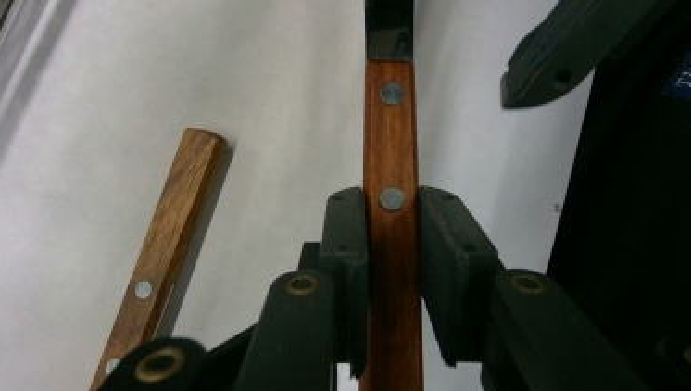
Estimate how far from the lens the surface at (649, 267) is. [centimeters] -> 16.2 cm
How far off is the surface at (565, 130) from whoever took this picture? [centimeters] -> 15.6 cm
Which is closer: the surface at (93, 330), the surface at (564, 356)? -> The surface at (564, 356)
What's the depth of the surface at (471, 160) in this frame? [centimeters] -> 15.5 cm
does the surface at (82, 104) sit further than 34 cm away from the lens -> Nope
